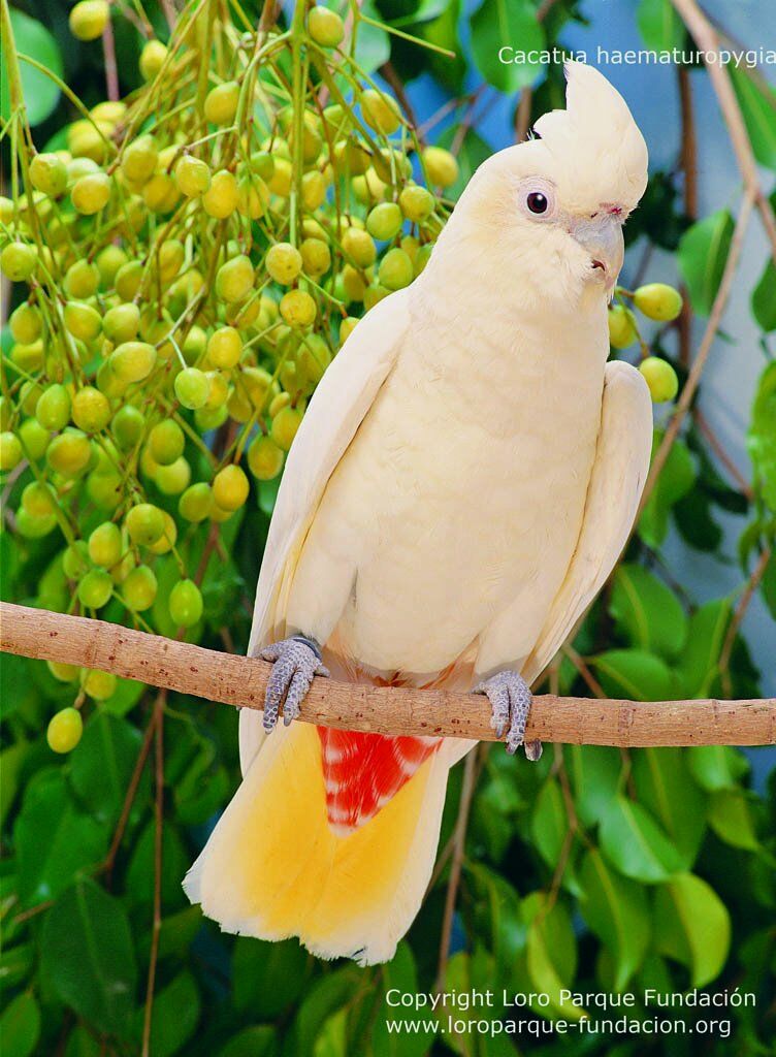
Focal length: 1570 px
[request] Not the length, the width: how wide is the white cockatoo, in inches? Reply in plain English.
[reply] From the image, the width of the white cockatoo is estimated at 4.5 in.
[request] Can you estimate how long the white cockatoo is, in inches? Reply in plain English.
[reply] In the real world, the longest dimension of the white cockatoo is about 12.4 in.
